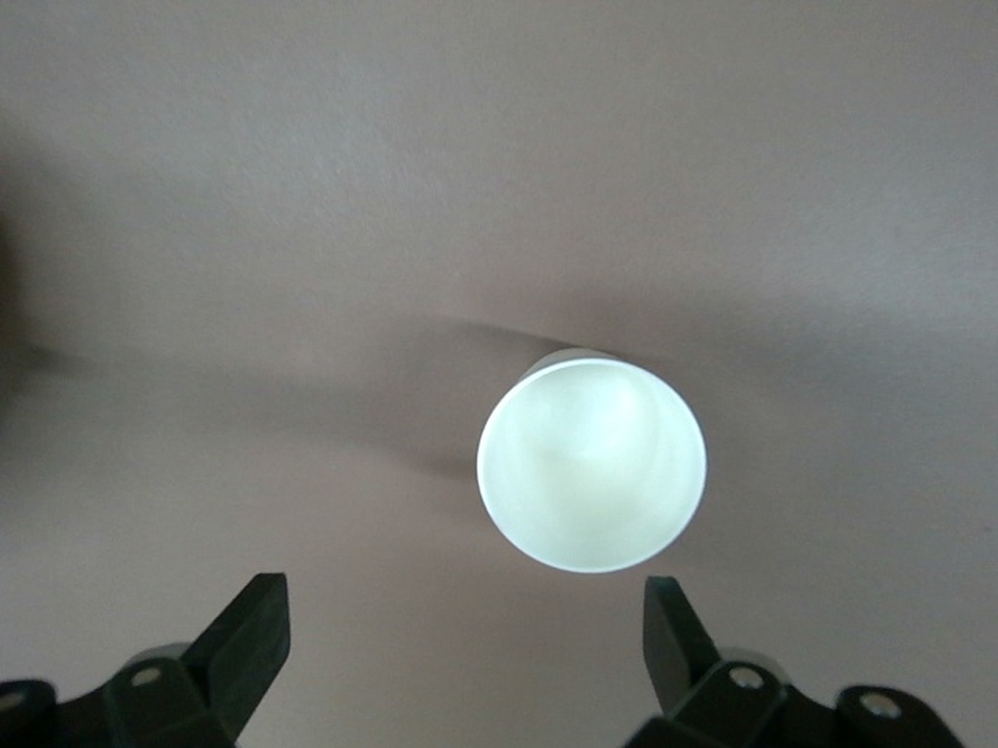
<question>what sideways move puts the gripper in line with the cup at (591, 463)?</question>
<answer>right: 5.1 cm</answer>
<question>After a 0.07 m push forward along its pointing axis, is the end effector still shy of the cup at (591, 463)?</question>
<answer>yes</answer>
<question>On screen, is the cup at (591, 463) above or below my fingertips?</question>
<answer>above</answer>
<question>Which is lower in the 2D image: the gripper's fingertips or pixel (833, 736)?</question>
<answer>pixel (833, 736)</answer>
